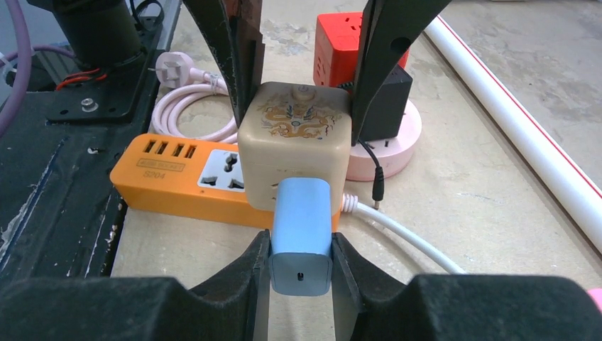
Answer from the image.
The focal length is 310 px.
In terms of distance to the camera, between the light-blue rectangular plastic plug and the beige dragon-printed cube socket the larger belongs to the beige dragon-printed cube socket.
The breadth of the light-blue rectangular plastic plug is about 2.4 cm.
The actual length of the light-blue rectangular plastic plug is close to 5.4 cm.
